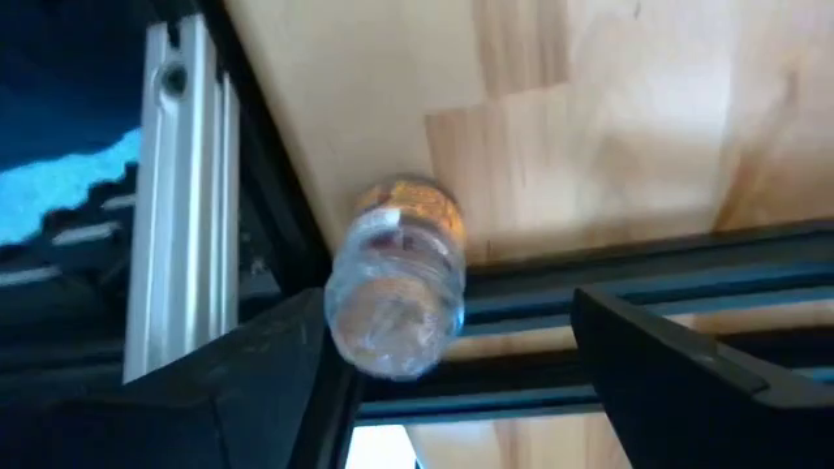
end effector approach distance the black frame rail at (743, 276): 0.031 m
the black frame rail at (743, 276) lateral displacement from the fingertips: Right by 0.100 m
